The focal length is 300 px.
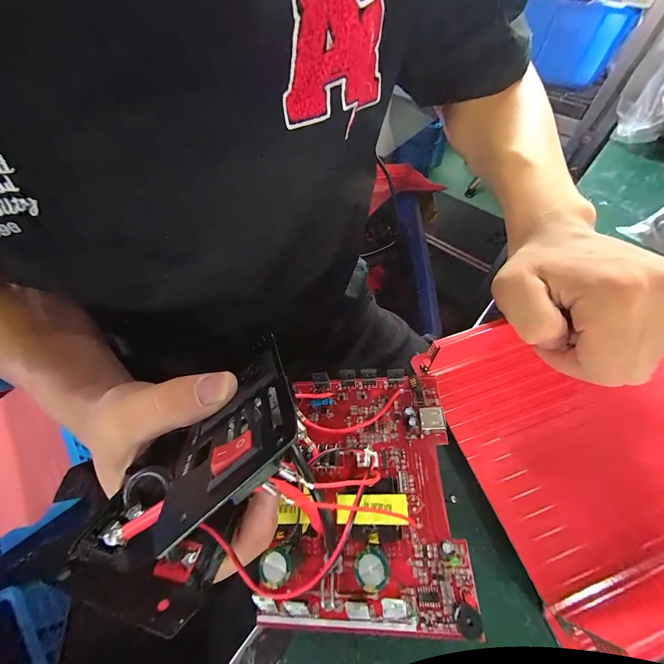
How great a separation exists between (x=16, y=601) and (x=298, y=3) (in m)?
0.858

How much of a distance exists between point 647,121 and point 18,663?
1141 millimetres

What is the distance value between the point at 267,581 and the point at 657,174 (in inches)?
20.13

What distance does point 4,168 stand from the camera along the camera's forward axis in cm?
13.7

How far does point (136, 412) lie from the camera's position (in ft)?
0.469

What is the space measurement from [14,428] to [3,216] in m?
0.998

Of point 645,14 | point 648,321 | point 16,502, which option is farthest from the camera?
point 16,502

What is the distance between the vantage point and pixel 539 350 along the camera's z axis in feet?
0.607

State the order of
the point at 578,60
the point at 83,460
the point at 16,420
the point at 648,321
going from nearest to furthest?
the point at 648,321 → the point at 578,60 → the point at 83,460 → the point at 16,420

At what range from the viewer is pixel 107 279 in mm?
279

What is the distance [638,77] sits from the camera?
0.351 m

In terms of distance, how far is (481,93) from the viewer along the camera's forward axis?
0.809 ft

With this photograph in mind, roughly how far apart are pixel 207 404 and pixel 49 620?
2.403 feet

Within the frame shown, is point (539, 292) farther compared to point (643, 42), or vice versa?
point (643, 42)

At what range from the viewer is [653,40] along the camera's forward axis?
1.101 feet

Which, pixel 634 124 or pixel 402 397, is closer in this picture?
pixel 402 397

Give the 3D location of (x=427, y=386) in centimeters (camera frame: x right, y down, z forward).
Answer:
(6.3, 3.6, 19.6)

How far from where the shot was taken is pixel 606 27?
37.5 cm

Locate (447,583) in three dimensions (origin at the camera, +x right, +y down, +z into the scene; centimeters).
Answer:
(5.7, 12.3, 14.5)

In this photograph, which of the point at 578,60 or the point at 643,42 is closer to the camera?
the point at 643,42

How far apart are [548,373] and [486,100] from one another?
0.225 m

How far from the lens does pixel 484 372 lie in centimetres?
23.4

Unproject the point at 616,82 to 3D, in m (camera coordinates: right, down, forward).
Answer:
(0.359, -0.315, 0.374)
